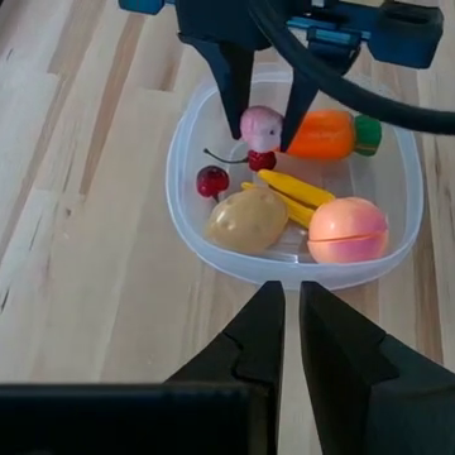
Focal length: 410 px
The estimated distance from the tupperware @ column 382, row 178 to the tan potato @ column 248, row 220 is 13.3 centimeters.
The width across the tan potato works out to 4.6 centimeters.
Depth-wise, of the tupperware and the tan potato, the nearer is the tan potato.
